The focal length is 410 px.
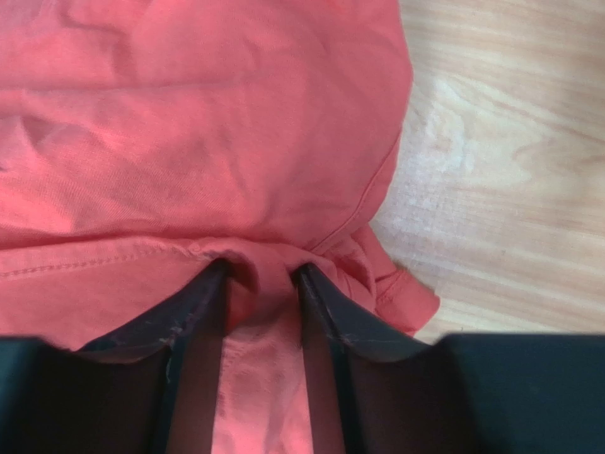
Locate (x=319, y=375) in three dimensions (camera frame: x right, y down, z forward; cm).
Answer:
(0.4, 3.8, 10.4)

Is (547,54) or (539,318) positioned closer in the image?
(547,54)

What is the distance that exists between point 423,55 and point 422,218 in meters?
0.072

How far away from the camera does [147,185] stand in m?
0.119

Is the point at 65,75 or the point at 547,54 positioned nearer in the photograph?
the point at 65,75

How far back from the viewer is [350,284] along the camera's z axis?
15.3 cm

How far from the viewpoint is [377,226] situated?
0.652ft

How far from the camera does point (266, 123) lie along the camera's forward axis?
0.400 feet

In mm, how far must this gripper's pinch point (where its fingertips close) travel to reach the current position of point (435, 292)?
95

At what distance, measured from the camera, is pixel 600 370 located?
3.5cm

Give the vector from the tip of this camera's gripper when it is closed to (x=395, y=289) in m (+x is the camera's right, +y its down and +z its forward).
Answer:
(0.057, 0.012, 0.042)

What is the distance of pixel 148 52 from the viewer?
0.131 m

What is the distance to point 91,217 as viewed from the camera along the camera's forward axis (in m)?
0.120

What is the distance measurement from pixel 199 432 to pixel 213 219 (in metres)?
0.060

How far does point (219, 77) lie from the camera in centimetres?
12.6

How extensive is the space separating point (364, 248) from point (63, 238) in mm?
122

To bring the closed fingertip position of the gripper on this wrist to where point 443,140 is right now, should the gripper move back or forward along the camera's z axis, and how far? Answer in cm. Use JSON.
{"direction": "forward", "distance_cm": 3.9}

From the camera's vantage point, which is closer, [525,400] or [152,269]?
[525,400]

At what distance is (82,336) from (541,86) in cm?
20.4

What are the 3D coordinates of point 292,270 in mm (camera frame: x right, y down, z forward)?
(-3, 14, 134)

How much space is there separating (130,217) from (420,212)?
130 mm

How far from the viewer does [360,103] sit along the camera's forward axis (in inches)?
5.22

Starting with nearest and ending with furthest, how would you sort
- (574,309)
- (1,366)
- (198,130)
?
(1,366) < (198,130) < (574,309)

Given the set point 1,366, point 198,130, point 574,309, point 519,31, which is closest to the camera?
point 1,366

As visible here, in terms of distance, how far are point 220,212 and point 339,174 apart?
0.041 metres

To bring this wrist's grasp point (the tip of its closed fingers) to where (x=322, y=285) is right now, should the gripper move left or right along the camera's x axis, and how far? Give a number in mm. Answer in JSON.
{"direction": "right", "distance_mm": 20}

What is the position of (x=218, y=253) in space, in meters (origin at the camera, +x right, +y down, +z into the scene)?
(-0.026, 0.008, 0.125)
